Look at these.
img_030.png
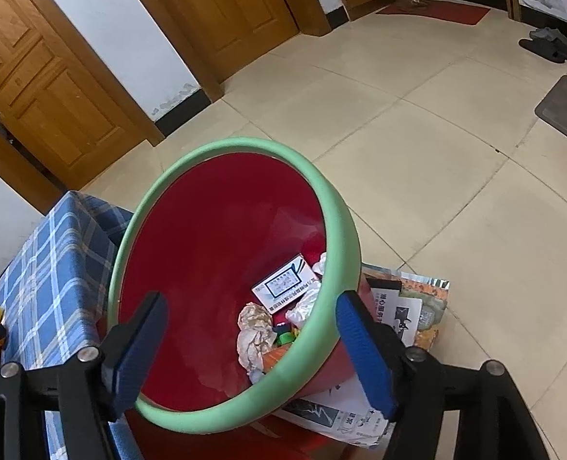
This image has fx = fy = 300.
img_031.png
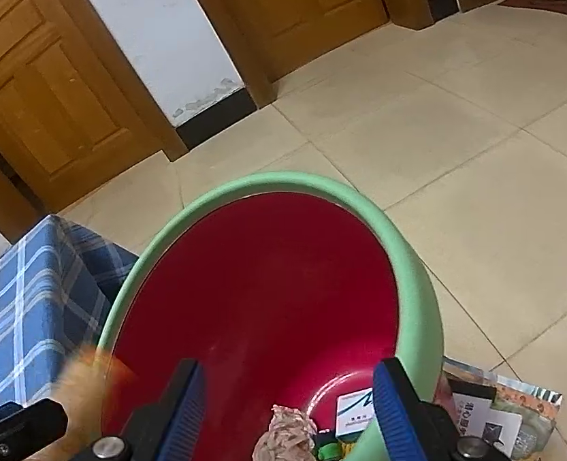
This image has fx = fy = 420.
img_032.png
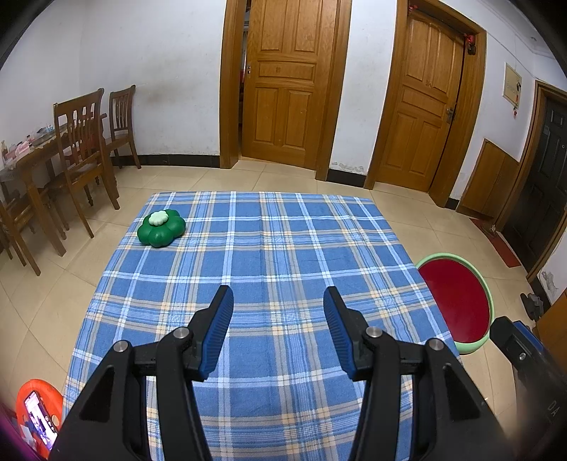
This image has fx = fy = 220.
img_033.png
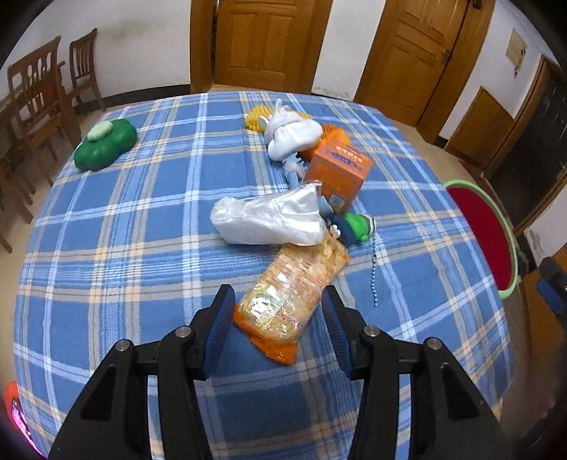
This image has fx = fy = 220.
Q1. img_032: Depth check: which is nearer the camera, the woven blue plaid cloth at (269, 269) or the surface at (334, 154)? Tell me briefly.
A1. The woven blue plaid cloth at (269, 269) is closer to the camera.

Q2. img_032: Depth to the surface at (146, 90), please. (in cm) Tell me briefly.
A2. Around 143.5 cm.

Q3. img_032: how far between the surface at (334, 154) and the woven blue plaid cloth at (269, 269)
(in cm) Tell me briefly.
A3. Roughly 164.1 cm.

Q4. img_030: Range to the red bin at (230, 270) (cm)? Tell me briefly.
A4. 40.0 cm or so.

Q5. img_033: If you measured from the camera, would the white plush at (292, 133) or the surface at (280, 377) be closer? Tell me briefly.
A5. Closer: the surface at (280, 377)

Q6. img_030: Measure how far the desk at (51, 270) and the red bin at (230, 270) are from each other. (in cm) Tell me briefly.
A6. approx 23.7 cm

